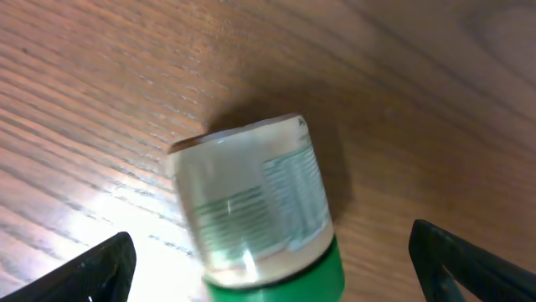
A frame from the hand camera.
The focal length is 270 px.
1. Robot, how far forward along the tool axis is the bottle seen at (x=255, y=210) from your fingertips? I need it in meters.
approximately 0.012 meters
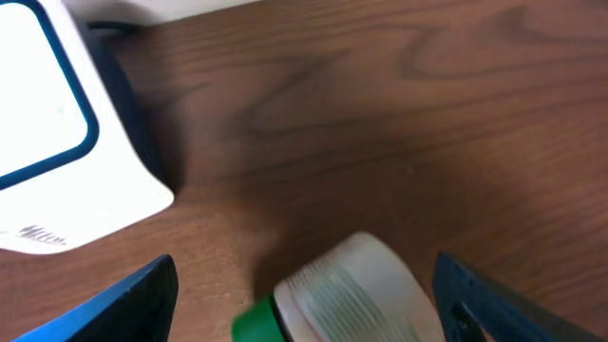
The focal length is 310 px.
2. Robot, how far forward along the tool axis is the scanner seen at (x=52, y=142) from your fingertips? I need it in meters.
approximately 0.060 meters
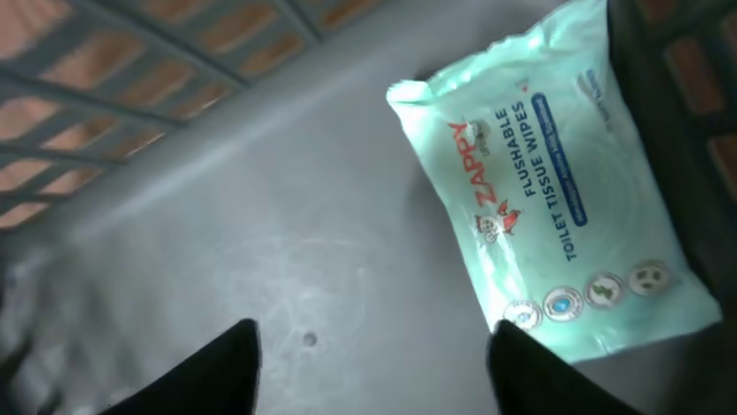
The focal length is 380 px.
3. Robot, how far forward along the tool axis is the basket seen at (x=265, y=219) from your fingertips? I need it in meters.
approximately 0.091 meters
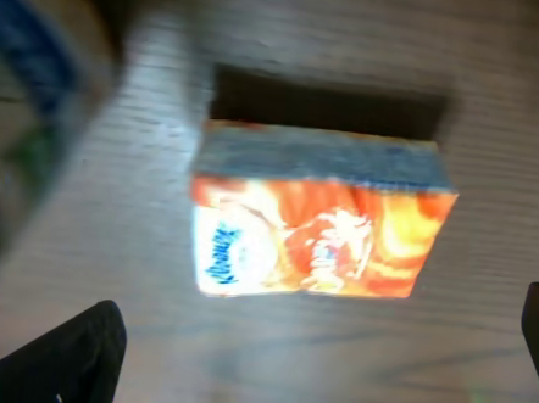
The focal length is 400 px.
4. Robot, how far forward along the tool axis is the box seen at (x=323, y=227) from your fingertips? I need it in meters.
approximately 0.023 meters
